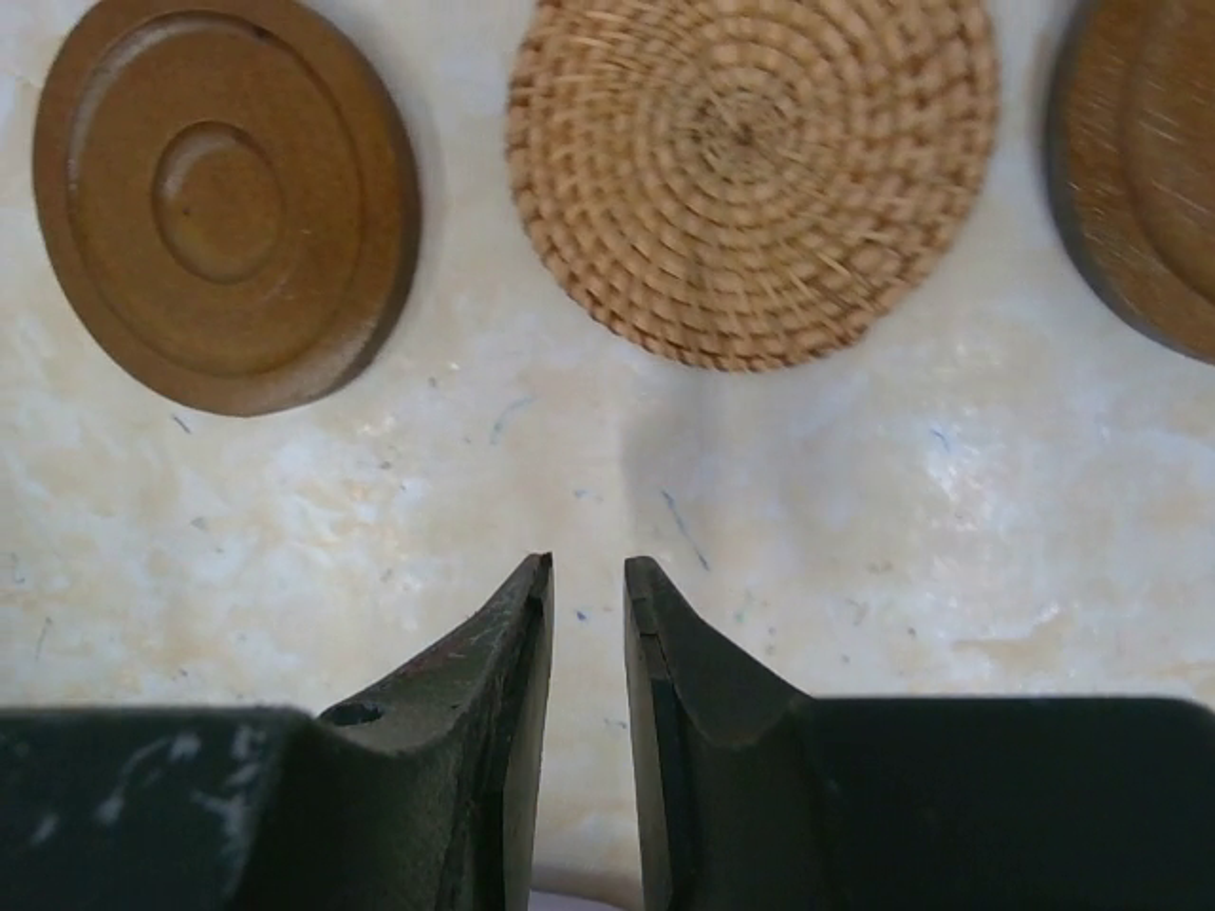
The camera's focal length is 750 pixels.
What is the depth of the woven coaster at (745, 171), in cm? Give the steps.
Real span: about 10.4 cm
Edge pixels: (513, 185), (980, 185)
Span in the image = 980 - 513 = 467 px
Distance = focal length * real span / span in the image = 750 * 10.4 / 467 = 16.7 cm
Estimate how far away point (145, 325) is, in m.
0.204
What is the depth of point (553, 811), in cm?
22.4
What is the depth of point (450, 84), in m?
0.179
